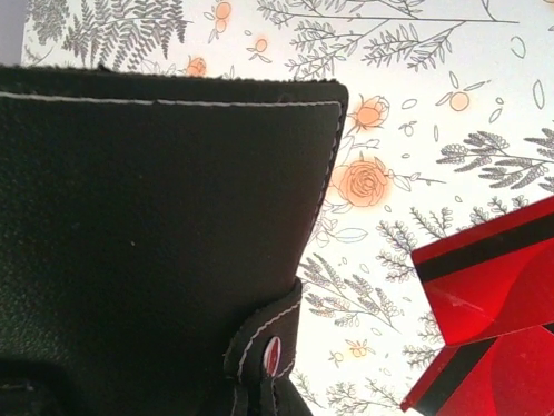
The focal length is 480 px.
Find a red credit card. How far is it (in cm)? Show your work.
Pixel: (522, 273)
Edges: (501, 216), (543, 323)
Span in the image = √((543 - 501)² + (323 - 216)²) = 115 px
Actual span ≈ 5.3 cm
Depth = focal length × actual span / span in the image = 480 × 5.3 / 115 = 22.1 cm
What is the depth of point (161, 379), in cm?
8.4
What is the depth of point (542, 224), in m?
0.22
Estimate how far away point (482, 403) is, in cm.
24.1
